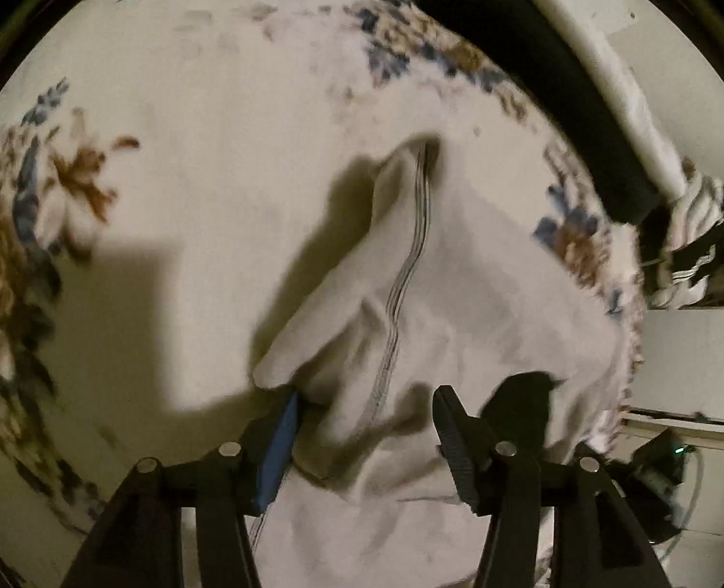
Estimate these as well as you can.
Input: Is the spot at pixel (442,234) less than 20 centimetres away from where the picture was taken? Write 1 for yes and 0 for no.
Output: 1
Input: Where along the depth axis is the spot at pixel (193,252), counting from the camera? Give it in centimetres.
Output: Close to 11.2 centimetres.
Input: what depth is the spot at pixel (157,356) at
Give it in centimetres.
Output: Somewhere near 10.2 centimetres.
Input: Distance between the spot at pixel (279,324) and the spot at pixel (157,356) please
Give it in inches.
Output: Just about 2.3 inches.
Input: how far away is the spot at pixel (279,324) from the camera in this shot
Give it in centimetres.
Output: I'd estimate 12.8 centimetres.
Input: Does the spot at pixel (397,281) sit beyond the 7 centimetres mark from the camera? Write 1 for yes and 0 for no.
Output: 1
